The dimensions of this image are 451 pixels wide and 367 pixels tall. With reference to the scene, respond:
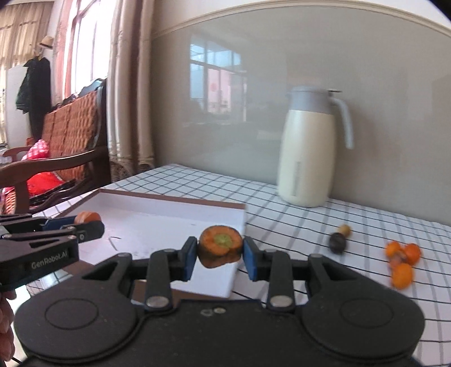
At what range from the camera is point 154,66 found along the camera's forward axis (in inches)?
28.53

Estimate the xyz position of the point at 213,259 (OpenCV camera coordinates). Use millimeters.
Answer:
(-5, 42, 127)

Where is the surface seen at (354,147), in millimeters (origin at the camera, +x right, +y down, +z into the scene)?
(343, -116, 456)

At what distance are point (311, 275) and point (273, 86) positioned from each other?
1.846 ft

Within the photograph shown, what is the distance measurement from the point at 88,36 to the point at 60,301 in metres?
2.047

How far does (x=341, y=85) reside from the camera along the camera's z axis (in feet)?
1.382

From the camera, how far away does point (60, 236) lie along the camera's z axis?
0.124 metres

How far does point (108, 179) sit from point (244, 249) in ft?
2.983

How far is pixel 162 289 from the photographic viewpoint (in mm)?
63

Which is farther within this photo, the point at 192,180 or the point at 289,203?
the point at 192,180

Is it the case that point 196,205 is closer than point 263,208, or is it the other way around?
point 196,205

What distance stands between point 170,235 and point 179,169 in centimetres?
40.8

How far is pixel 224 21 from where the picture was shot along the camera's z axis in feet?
1.703

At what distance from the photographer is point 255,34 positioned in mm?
488

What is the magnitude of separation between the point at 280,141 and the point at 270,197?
6.66 inches

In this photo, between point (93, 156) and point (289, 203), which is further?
point (93, 156)

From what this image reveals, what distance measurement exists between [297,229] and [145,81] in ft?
2.354

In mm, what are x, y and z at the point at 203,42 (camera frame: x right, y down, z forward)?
(-63, -512, 583)

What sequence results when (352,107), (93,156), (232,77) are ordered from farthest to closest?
(93,156) > (232,77) > (352,107)

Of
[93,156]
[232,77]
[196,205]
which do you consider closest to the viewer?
[196,205]

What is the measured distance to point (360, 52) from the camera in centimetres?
35.6

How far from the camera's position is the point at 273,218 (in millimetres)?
424

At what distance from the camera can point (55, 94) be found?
138.5 centimetres
